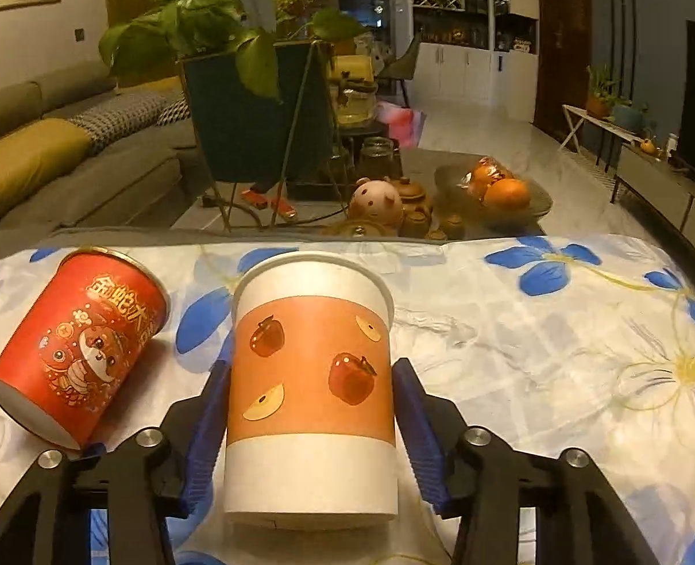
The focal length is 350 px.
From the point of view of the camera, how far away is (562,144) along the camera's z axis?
257.4 centimetres

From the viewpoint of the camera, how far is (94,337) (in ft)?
0.366

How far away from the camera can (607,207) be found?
5.429 feet

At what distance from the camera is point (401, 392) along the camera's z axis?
0.338 feet

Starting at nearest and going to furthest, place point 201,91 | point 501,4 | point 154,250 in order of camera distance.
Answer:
point 154,250 → point 201,91 → point 501,4

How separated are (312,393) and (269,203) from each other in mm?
598

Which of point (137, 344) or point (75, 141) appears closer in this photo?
point (137, 344)

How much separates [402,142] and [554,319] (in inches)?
71.33

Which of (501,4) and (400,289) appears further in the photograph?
(501,4)

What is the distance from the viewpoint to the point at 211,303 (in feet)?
0.665

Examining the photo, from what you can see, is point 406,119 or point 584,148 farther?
point 584,148

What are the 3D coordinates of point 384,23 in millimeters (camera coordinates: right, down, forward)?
(563, -3310, 3665)

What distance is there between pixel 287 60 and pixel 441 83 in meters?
4.578

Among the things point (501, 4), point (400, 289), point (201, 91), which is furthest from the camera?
point (501, 4)

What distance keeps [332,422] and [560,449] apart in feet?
0.333

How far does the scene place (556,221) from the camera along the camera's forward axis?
1500 millimetres

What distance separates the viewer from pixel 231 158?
37.3cm

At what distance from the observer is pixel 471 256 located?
0.784 feet

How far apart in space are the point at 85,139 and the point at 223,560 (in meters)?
1.698

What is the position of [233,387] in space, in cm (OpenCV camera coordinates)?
(-3.4, 3.2, 10.1)

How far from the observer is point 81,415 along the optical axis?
9.7 cm

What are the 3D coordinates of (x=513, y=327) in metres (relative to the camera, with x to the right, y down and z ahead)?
(0.090, 0.024, 0.178)

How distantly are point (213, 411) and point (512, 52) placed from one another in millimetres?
4596
